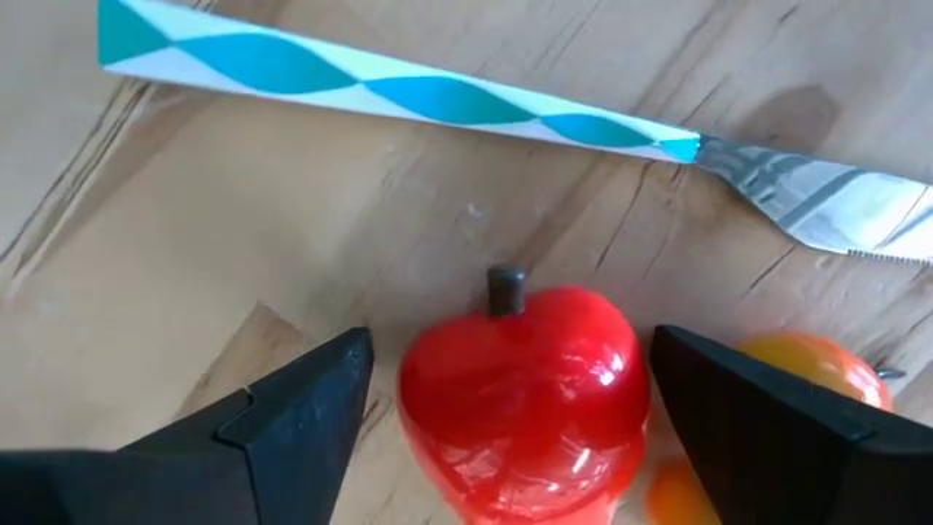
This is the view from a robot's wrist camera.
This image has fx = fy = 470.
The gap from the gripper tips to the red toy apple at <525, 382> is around 26 mm.
